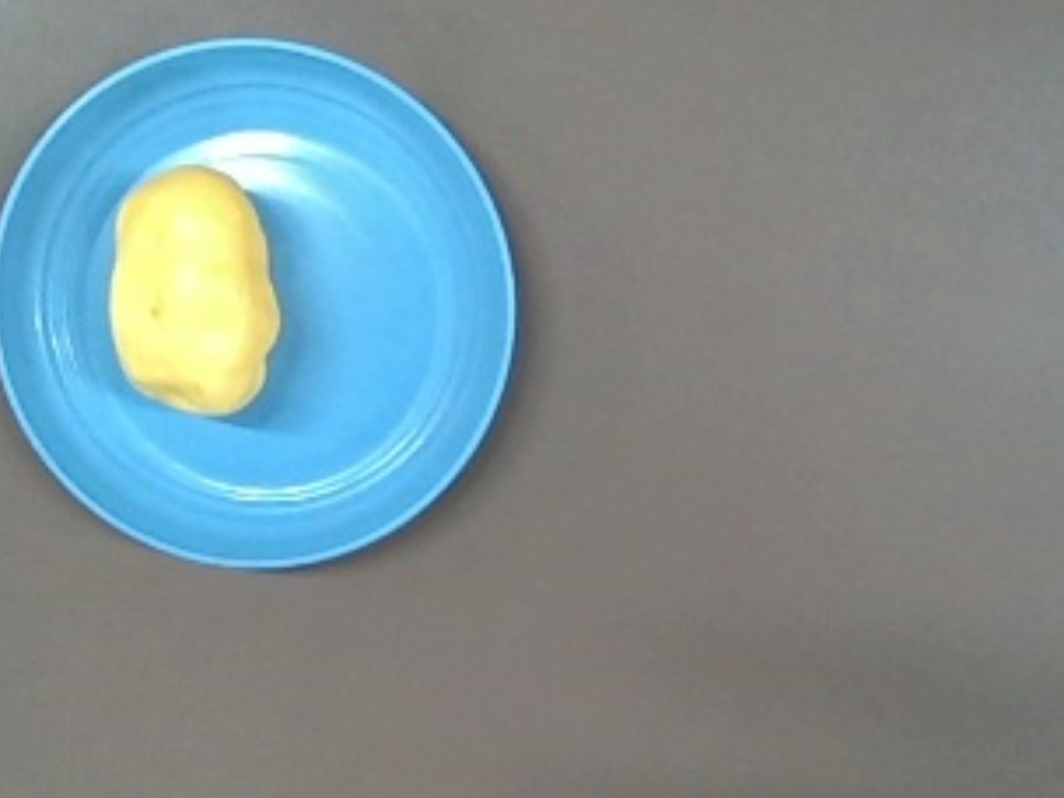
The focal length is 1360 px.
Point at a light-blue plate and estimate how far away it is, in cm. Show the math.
Pixel: (390, 253)
Opposite edges: (252, 40), (252, 565)
Span in pixels = 565 - 40 = 525 px
Physical span ≈ 19.9 cm
Depth = focal length · physical span / span in pixels = 1360 · 19.9 / 525 = 51.6 cm
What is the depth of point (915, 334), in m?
0.535
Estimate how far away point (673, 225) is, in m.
0.528
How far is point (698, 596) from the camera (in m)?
0.550
